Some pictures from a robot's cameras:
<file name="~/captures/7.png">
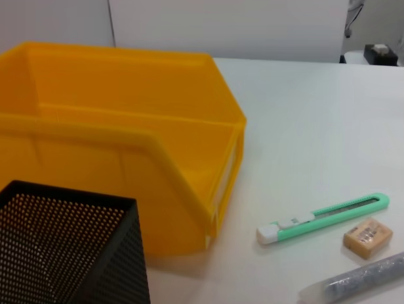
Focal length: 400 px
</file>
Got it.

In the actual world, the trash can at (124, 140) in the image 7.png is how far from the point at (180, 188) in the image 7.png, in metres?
0.046
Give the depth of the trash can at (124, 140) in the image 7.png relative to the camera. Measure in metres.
0.241
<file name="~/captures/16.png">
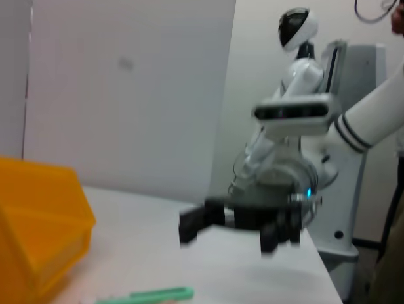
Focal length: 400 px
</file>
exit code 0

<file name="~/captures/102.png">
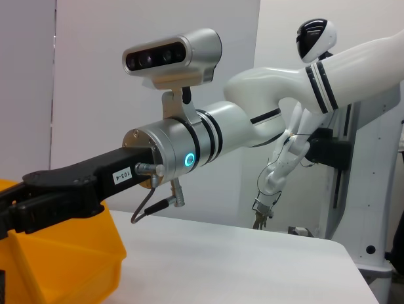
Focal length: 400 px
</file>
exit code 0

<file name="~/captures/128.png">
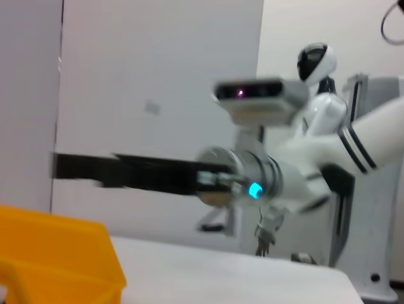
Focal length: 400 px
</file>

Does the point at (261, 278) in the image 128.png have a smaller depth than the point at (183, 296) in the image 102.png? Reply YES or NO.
NO
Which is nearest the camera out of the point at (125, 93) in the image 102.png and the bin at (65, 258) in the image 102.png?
bin at (65, 258) in the image 102.png
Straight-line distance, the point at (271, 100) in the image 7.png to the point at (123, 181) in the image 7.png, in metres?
0.324
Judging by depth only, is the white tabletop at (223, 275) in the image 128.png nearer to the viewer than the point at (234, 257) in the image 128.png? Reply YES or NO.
YES
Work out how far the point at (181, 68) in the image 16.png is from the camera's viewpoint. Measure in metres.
0.811
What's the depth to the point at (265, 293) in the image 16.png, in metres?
0.489
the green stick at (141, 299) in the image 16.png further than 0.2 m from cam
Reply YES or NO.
YES
